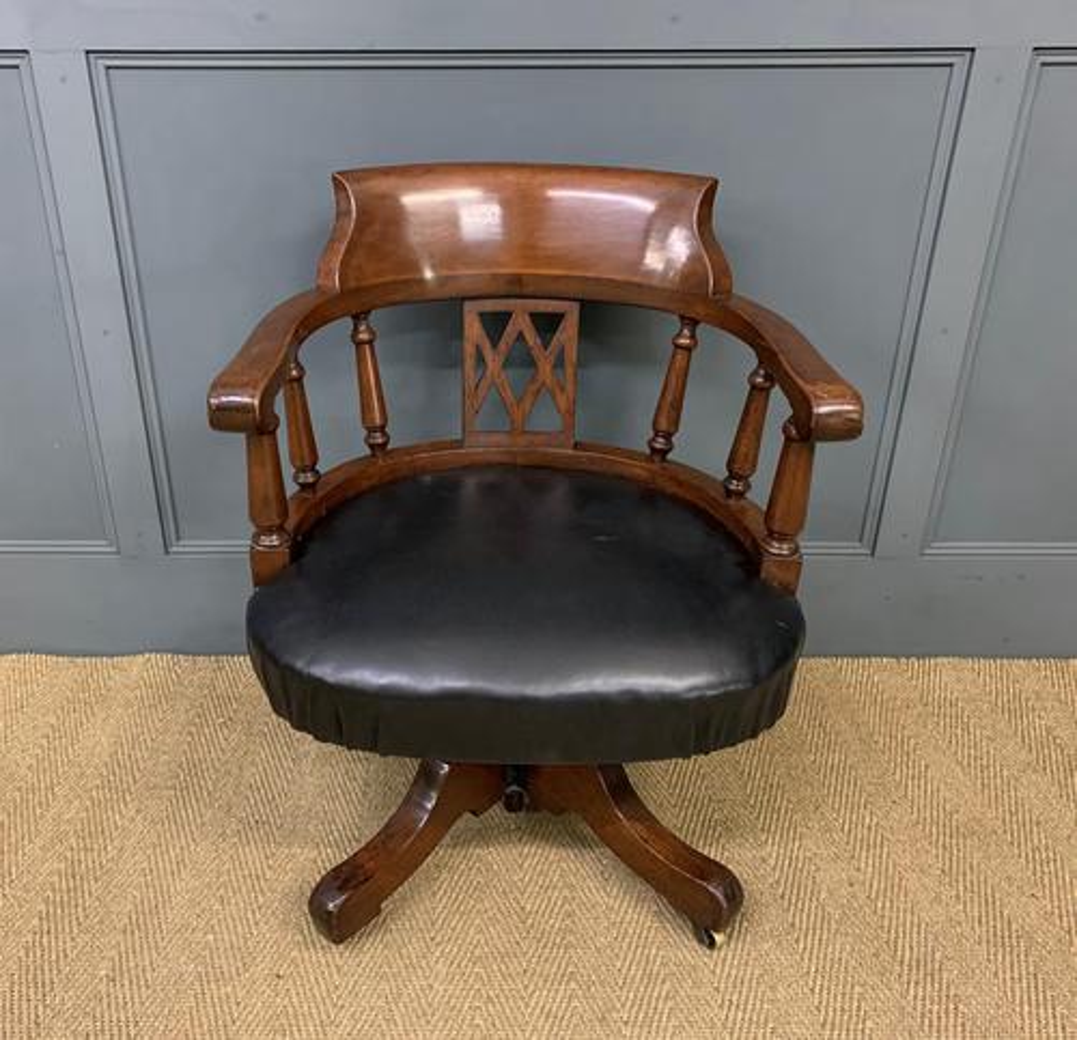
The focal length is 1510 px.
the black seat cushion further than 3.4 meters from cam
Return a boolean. false
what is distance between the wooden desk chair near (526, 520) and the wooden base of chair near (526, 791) 0.31 meters
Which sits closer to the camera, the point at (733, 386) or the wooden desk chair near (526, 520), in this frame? the wooden desk chair near (526, 520)
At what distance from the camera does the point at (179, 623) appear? 2.03 meters
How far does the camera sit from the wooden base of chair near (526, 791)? 1.64 meters
